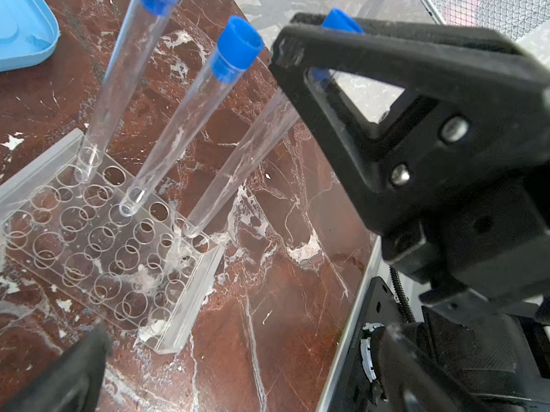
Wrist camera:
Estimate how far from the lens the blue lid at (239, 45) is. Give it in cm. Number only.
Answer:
11
